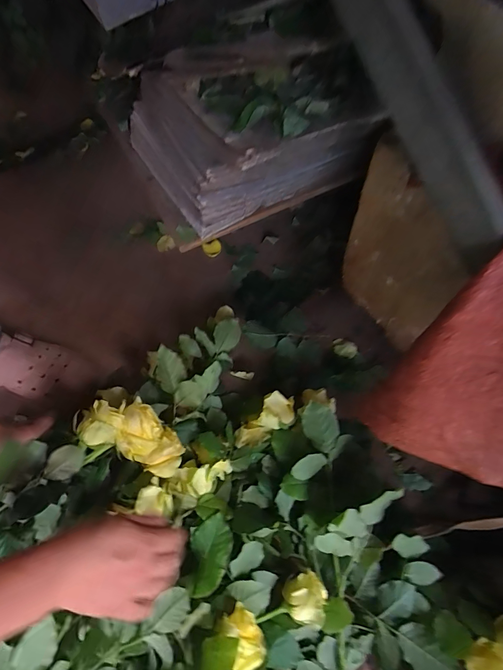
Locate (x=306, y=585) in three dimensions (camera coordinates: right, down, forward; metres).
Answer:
(0.063, 0.287, 0.403)

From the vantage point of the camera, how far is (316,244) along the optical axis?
68.2 cm

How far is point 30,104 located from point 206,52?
4.094 ft

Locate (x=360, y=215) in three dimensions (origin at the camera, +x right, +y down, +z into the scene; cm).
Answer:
(14.8, -16.2, 47.6)

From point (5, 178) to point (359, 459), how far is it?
3.330 ft

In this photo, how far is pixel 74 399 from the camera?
0.528m

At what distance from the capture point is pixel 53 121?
1218mm

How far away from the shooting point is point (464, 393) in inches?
10.99

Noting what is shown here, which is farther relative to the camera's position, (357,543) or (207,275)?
(207,275)

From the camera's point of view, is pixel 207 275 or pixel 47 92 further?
pixel 47 92

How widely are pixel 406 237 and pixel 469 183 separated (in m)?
0.188

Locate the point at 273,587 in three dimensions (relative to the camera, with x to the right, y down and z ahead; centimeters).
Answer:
(2.7, 30.1, 42.1)

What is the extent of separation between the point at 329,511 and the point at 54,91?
1.561 meters

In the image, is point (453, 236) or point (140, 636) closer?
point (453, 236)

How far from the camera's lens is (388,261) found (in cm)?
47.6

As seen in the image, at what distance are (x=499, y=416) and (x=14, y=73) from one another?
5.716 feet

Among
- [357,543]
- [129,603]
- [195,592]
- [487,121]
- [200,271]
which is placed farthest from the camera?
[200,271]

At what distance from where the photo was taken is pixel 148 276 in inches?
27.31

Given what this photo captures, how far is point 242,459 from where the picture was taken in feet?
1.547

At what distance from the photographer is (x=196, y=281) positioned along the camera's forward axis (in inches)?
26.45

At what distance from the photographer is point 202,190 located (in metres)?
0.424

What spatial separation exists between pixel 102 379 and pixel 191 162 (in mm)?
346

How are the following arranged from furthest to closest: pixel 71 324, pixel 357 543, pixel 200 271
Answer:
1. pixel 200 271
2. pixel 71 324
3. pixel 357 543
